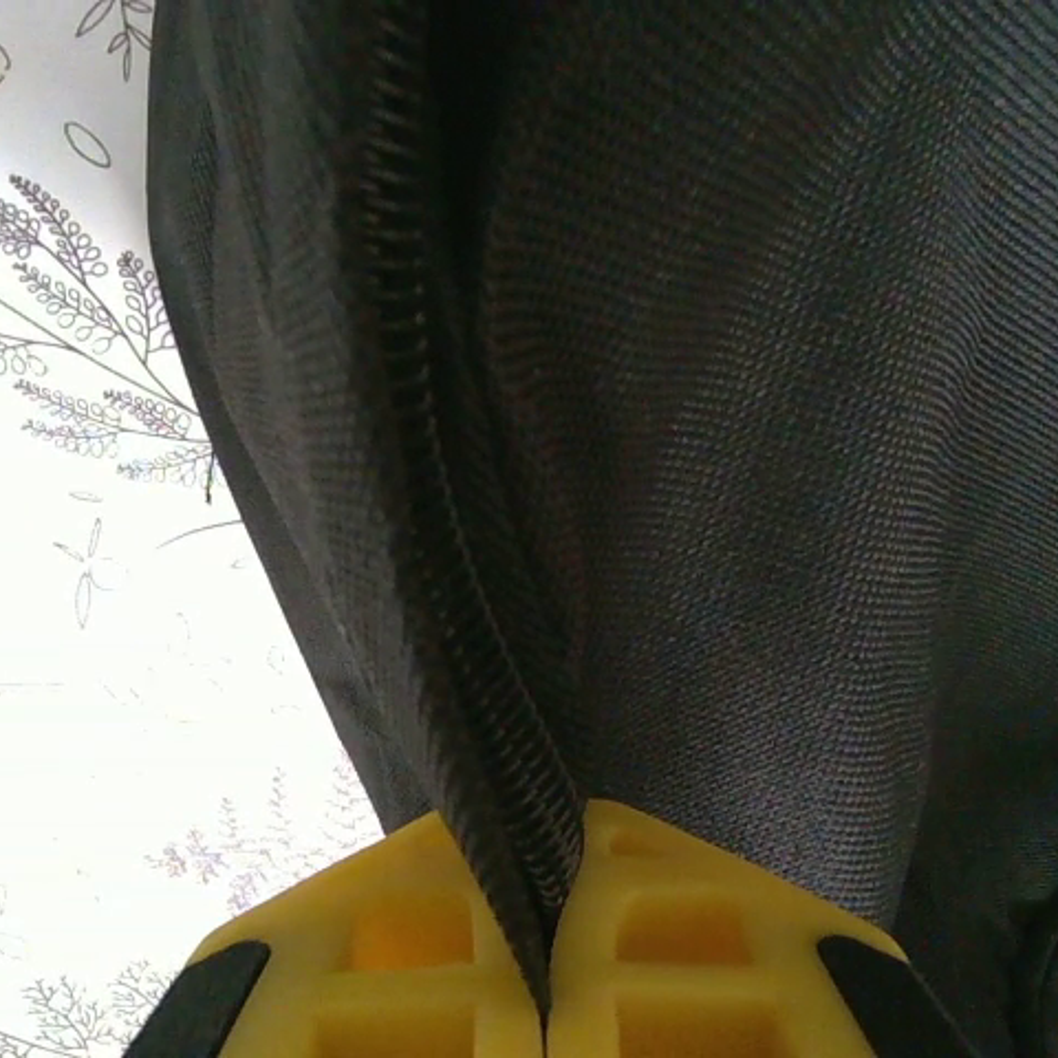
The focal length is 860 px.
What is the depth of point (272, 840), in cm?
18.7
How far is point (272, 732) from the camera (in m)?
0.179
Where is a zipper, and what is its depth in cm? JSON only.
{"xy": [510, 803], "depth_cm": 6.9}
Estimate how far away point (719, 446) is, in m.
0.103
